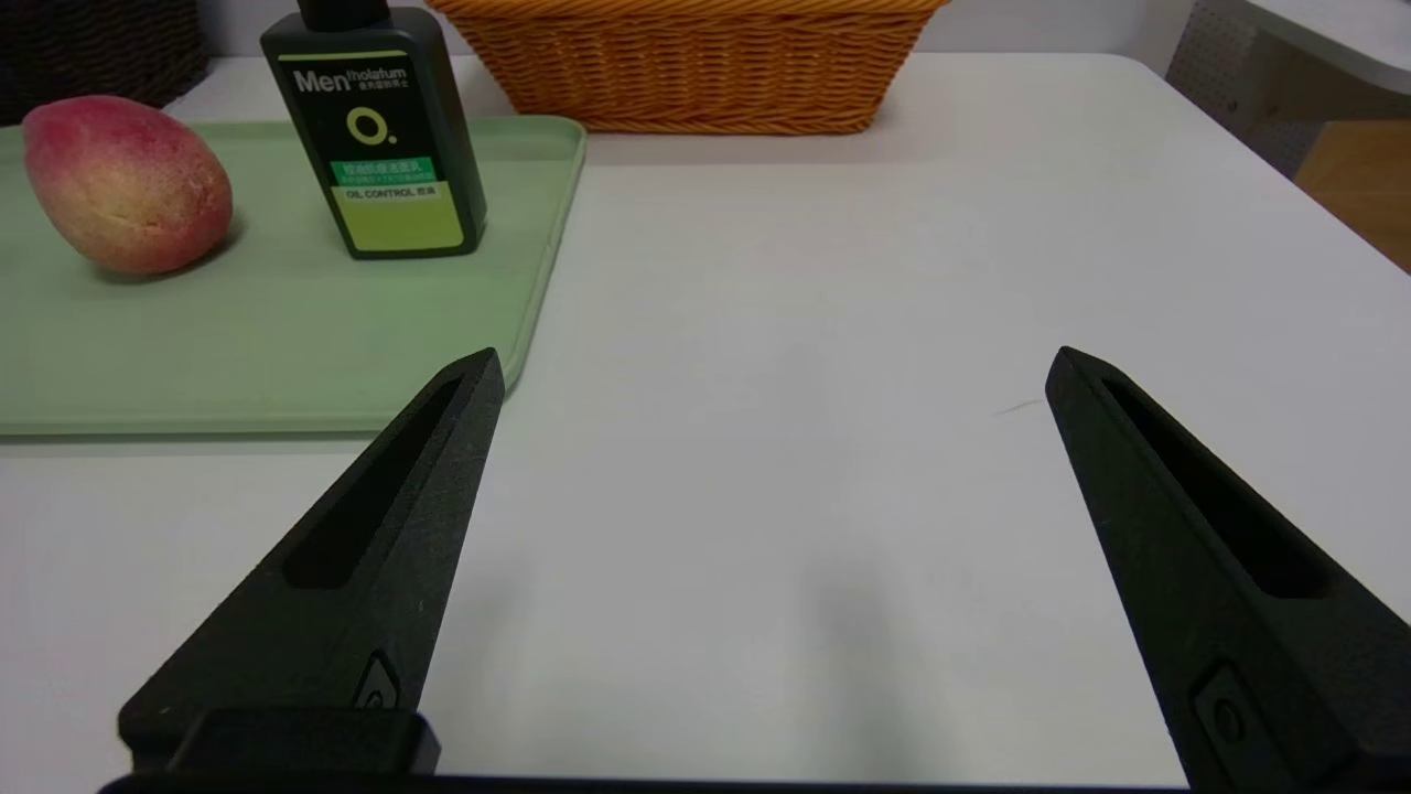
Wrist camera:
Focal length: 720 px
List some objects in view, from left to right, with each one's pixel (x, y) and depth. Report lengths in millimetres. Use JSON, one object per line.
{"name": "red peach", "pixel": [132, 189], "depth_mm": 303}
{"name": "green tray", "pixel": [281, 330], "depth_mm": 305}
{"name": "black bottle", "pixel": [368, 88], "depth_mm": 285}
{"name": "orange wicker basket", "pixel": [669, 66], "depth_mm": 408}

